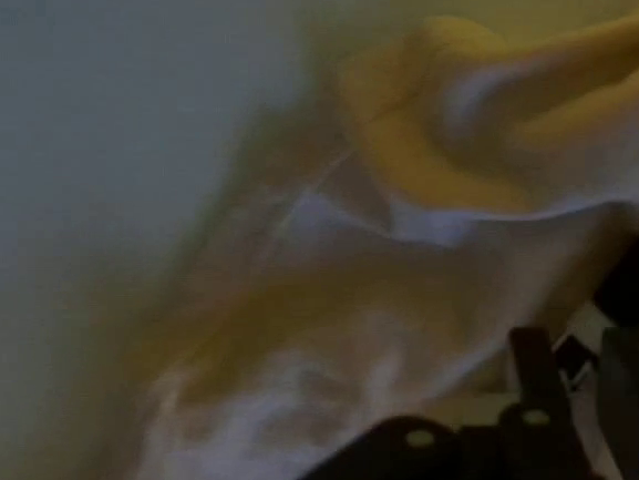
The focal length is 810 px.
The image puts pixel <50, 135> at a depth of 30.1 cm.
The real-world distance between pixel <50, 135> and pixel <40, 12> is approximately 4.1 cm.
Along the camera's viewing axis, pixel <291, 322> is 27.4 cm out.
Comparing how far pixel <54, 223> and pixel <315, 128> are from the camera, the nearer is pixel <315, 128>.
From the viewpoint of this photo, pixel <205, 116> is 27.6 cm away.
